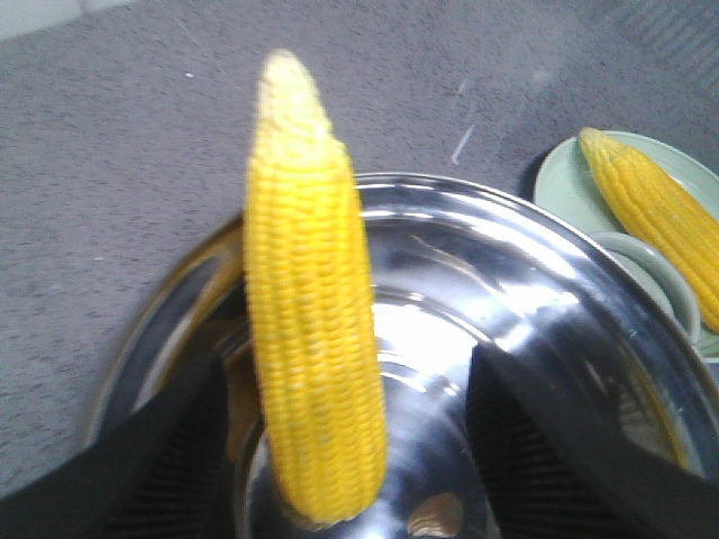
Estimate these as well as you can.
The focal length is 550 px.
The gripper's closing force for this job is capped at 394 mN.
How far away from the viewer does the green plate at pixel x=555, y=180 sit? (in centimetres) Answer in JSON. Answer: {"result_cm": 43.2}
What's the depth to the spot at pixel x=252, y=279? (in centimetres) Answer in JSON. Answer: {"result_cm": 19.4}
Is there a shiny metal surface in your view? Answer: Yes, there is a shiny, round metal dish or pan in view.
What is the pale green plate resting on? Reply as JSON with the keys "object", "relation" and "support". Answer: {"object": "pale green plate", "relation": "on", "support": "grey surface"}
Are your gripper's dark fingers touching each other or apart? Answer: The dark fingers are apart, with a gap between them.
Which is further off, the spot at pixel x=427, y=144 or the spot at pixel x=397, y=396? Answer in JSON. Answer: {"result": "spot at pixel x=427, y=144"}
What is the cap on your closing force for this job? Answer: 394 mN
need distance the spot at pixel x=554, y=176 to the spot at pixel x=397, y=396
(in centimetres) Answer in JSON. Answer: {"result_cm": 23.1}
